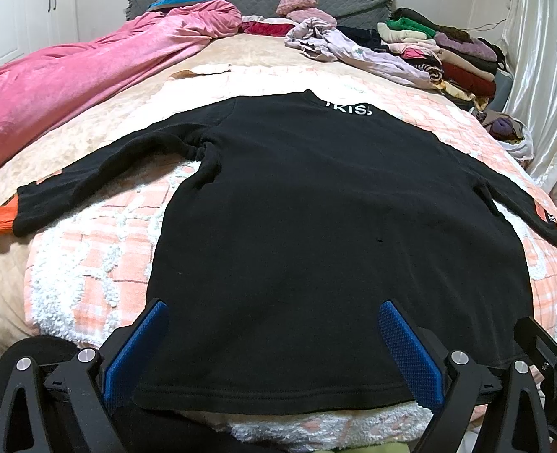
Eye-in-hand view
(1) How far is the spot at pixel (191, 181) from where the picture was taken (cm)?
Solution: 22.2 centimeters.
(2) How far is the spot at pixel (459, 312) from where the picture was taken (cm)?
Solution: 18.5 centimeters.
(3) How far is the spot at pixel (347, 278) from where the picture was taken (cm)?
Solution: 19.7 centimeters.
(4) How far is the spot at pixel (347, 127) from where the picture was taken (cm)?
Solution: 36.8 centimeters.
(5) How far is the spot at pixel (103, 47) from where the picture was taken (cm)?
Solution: 49.1 centimeters.
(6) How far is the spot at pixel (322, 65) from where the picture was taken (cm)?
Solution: 77.1 centimeters.
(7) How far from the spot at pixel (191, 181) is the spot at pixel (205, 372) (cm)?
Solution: 16.0 centimeters.
